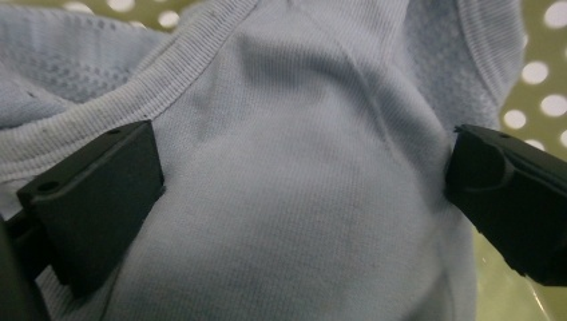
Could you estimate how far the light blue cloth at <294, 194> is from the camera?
About 8.7 centimeters

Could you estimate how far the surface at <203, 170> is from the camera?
About 9.0 centimeters

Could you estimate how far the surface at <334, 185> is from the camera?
About 8.8 centimeters

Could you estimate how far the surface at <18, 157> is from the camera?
About 8.6 centimeters

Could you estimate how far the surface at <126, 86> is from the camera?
About 9.2 centimeters

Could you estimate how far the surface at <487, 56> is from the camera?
About 9.3 centimeters

